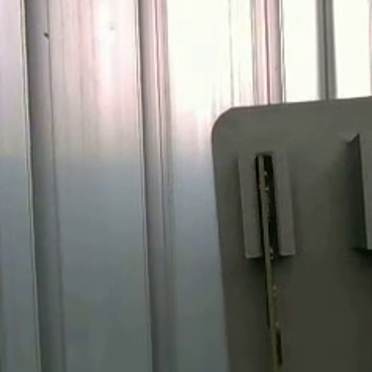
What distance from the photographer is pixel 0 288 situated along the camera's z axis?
22.1 centimetres

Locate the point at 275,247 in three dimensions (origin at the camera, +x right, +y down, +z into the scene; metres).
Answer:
(0.027, 0.018, 0.183)

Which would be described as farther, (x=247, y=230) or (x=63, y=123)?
(x=63, y=123)

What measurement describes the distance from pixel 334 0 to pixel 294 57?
24 mm

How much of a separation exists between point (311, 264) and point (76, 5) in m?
0.121

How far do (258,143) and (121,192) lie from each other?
0.164ft

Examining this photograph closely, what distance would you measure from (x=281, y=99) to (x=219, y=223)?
1.88 inches

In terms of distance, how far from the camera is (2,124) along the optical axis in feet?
0.739

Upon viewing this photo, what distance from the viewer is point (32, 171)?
0.733 feet

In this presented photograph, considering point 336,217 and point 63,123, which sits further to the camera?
point 63,123

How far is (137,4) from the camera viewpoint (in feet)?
0.733

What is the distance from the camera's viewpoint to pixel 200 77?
217 millimetres

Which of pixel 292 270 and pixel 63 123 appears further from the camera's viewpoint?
pixel 63 123

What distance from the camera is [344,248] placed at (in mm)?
199

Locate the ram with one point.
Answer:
(273, 343)

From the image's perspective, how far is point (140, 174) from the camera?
0.713ft

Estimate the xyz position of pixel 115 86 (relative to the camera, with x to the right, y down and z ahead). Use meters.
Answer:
(-0.024, -0.034, 0.221)

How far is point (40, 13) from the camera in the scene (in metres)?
0.230
